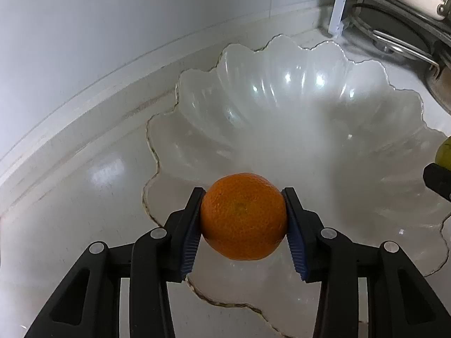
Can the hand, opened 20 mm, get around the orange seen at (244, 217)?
no
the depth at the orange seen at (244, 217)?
Its depth is about 87 mm.
